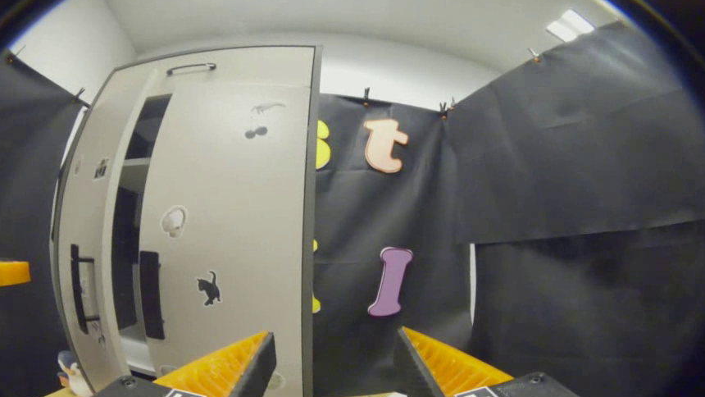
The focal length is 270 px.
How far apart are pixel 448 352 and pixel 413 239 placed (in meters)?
0.968

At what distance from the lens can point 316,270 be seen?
92.1 cm

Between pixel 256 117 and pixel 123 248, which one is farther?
pixel 123 248

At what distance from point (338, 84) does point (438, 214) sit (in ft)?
2.717

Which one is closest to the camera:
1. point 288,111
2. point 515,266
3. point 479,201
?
point 288,111

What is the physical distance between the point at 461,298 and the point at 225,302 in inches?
39.61

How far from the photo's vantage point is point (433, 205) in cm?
109.9

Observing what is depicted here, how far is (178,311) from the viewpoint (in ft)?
0.958

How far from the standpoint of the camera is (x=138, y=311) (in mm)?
471

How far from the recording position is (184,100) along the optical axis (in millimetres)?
383

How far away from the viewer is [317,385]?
2.529ft

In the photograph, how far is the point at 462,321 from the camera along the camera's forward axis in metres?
0.960

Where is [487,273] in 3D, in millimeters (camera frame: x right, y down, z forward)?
(495, 287, 816)

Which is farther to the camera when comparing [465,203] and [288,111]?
[465,203]

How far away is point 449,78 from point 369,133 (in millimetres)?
1015

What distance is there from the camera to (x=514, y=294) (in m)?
0.648

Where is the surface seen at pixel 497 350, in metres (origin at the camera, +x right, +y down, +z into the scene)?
(0.509, 0.547, 0.633)

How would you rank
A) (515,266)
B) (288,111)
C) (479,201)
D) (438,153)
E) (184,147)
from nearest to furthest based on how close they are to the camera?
1. (184,147)
2. (288,111)
3. (515,266)
4. (479,201)
5. (438,153)

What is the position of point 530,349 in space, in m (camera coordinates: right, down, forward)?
(0.549, 0.466, 0.507)

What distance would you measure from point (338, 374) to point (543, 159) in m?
1.132

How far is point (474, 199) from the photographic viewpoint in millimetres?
940

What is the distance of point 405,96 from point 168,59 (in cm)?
108.8
